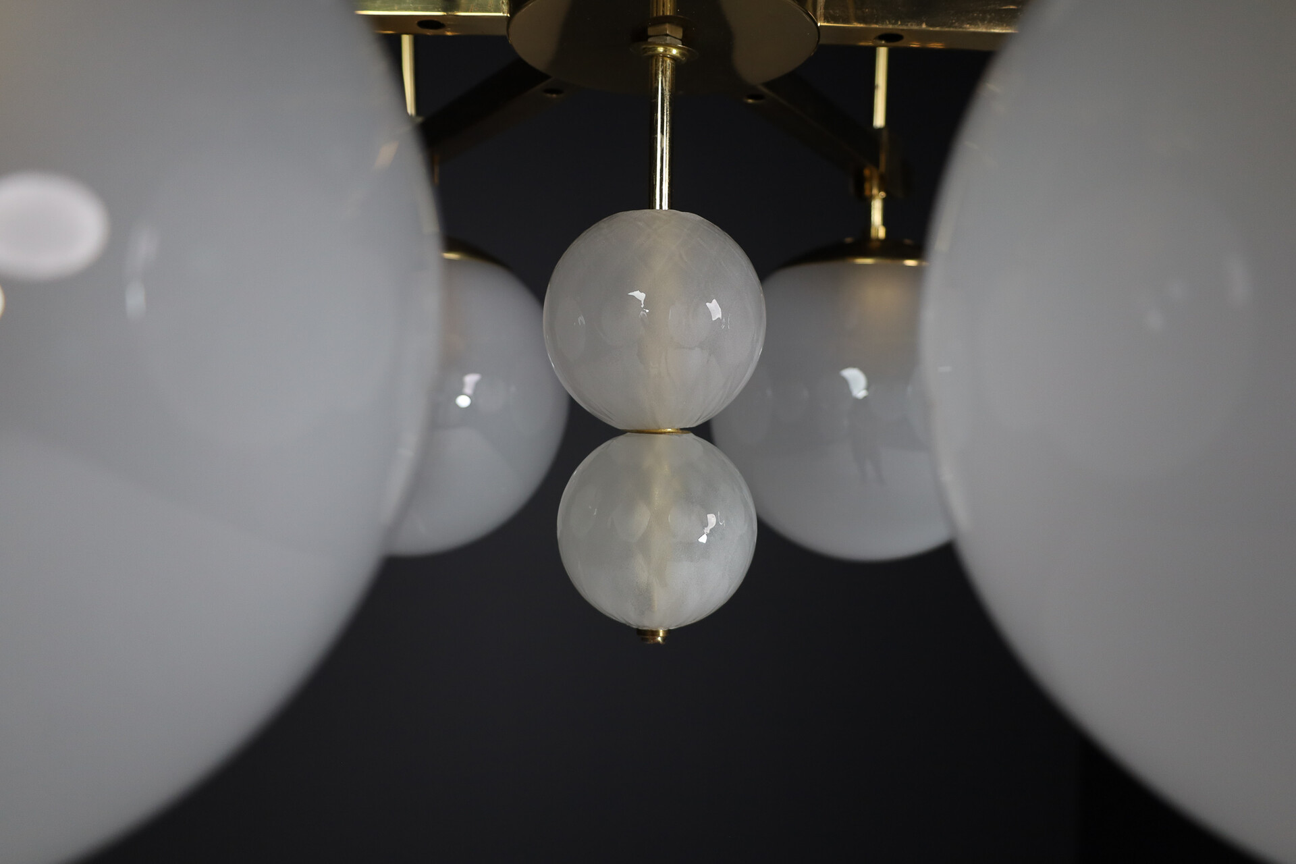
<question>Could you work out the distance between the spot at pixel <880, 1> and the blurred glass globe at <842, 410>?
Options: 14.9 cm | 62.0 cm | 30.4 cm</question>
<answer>30.4 cm</answer>
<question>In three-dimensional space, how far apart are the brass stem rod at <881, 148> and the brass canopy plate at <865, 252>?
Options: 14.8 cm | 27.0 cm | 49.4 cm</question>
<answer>14.8 cm</answer>
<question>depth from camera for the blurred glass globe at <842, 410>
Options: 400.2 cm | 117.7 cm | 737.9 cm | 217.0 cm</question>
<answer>117.7 cm</answer>
